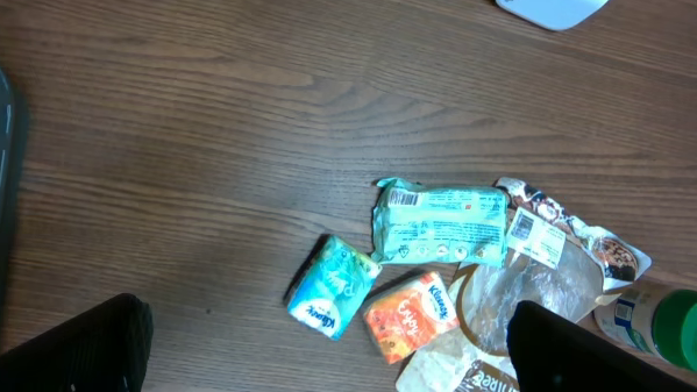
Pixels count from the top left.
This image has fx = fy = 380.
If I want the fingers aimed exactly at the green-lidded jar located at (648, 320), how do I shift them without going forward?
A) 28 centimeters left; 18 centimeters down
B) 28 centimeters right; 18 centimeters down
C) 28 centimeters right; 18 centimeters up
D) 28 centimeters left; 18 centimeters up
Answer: B) 28 centimeters right; 18 centimeters down
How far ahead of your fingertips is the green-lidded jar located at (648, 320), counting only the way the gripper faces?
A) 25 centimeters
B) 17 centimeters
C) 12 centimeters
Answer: B) 17 centimeters
